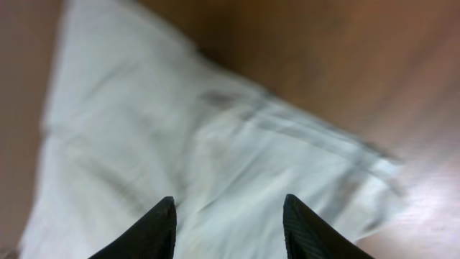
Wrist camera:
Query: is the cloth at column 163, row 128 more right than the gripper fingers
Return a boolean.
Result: False
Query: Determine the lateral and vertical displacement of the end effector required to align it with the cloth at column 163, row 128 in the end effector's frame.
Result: It's 6.3 centimetres to the left and 2.2 centimetres down.
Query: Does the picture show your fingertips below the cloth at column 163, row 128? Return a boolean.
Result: True.
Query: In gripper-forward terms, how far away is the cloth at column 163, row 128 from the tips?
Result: Something like 13.3 centimetres.
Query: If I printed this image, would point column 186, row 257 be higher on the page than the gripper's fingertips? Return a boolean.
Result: False.
